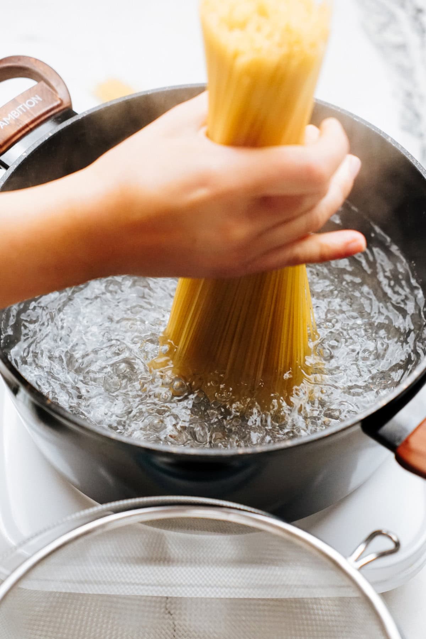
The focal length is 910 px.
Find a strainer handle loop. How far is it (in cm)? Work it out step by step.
Pixel: (373, 556)
Endpoints: (349, 562), (397, 536)
Apparent size = √((397 - 349)² + (562 - 536)²) = 55 px
Physical size ≈ 3.0 cm
Distance = focal length · physical size / apparent size = 910 · 3.0 / 55 = 49.6 cm
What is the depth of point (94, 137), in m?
0.659
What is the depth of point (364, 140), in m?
0.630
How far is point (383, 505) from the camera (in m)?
0.569
